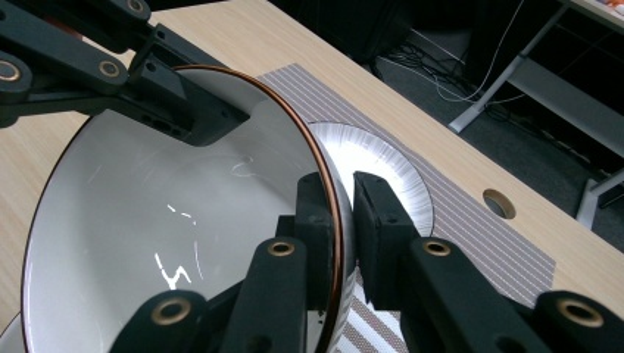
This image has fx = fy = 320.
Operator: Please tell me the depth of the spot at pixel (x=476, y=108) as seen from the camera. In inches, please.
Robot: Approximately 73.3 inches.
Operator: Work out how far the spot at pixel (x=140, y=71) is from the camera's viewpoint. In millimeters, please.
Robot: Approximately 96 millimeters.
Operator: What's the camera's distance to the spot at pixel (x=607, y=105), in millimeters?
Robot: Approximately 1561 millimeters.
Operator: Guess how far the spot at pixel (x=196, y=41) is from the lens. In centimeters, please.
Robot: Approximately 45.5 centimeters.
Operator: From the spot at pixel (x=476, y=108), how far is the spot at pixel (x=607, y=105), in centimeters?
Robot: Approximately 57.6 centimeters.
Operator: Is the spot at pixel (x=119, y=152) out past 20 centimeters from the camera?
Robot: No.
